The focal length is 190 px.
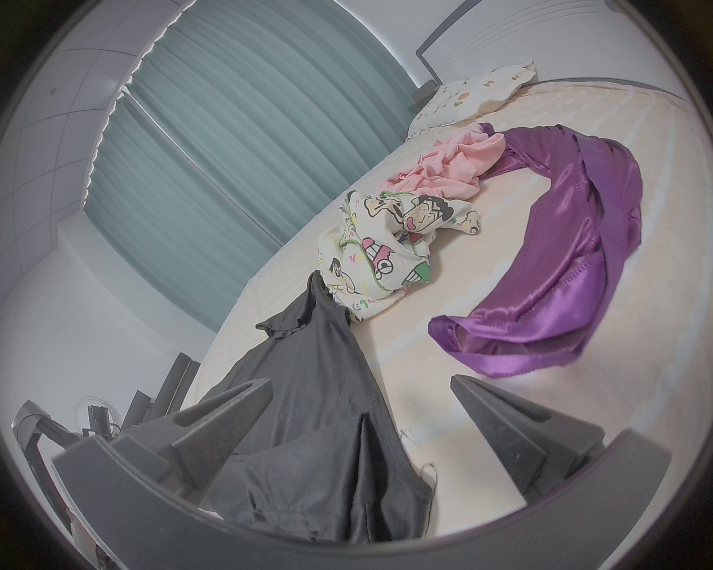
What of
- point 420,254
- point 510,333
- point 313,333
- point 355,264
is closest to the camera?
point 510,333

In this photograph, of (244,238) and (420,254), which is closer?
(420,254)

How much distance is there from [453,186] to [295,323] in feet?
1.067

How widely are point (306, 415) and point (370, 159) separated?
162.0cm

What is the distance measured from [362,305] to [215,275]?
2216 mm

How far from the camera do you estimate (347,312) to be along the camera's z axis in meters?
0.216

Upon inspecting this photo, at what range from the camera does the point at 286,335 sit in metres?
0.330

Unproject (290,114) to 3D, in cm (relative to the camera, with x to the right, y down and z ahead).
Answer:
(-48.0, -123.6, 107.0)

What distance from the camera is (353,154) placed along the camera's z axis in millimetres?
1304

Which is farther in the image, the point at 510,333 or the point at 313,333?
the point at 313,333

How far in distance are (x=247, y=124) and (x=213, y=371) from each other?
161.3 centimetres

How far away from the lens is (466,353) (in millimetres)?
95

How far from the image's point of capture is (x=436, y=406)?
4.60 inches

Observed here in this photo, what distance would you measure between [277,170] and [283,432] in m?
1.629

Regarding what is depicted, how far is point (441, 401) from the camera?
0.384ft

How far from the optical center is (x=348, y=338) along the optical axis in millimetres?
190

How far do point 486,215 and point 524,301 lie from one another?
0.141 m

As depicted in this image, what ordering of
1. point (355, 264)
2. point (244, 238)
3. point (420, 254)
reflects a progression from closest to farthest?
1. point (420, 254)
2. point (355, 264)
3. point (244, 238)

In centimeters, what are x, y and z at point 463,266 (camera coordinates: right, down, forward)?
(10.9, -1.9, 18.1)

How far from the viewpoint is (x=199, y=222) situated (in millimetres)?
1454

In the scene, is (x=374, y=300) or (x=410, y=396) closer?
(x=410, y=396)

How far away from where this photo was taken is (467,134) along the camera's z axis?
216mm

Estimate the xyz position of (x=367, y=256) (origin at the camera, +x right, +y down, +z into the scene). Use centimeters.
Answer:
(1.2, -2.9, 19.3)
